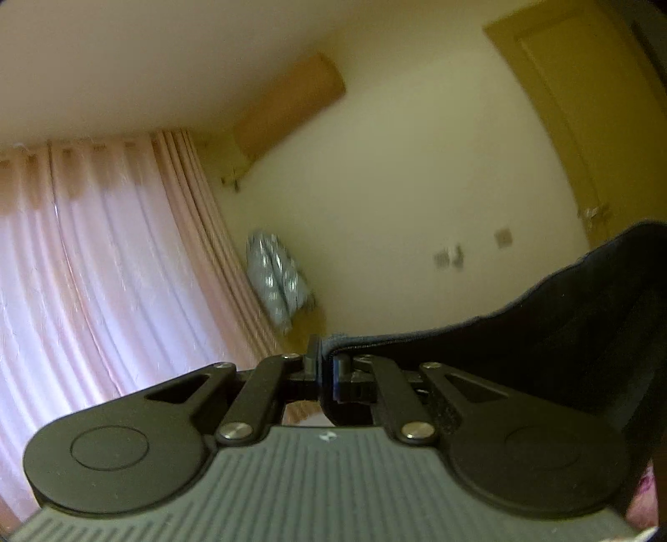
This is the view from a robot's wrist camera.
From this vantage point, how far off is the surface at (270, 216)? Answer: Estimated at 214.0 centimeters.
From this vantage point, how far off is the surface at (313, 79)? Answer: Estimated at 166.2 centimeters.
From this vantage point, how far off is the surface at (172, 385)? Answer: Estimated at 7.4 centimeters.
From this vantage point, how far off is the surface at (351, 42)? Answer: Estimated at 154.5 centimeters.
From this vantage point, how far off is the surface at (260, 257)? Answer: Estimated at 196.0 centimeters.
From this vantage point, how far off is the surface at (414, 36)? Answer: Estimated at 136.0 centimeters.
